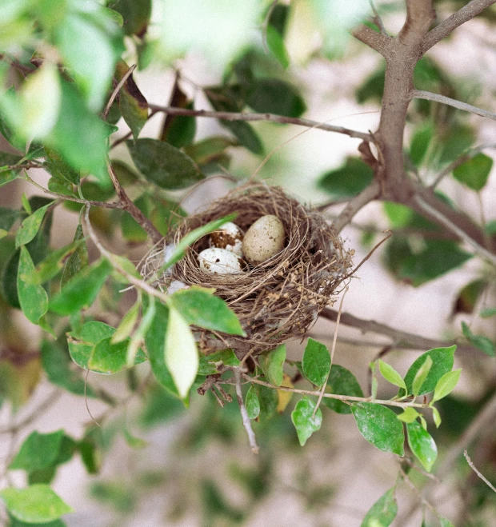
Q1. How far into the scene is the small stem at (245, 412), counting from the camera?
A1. approximately 41 cm

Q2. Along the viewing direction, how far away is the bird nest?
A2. approximately 50 cm

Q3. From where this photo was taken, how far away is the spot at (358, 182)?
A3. approximately 75 cm

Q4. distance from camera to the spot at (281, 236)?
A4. approximately 56 cm

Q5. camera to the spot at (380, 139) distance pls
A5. approximately 49 cm

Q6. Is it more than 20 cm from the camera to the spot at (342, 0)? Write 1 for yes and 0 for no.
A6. 1

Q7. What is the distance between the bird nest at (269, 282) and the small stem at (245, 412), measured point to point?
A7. approximately 11 cm

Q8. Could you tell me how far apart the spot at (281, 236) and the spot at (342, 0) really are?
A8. approximately 27 cm

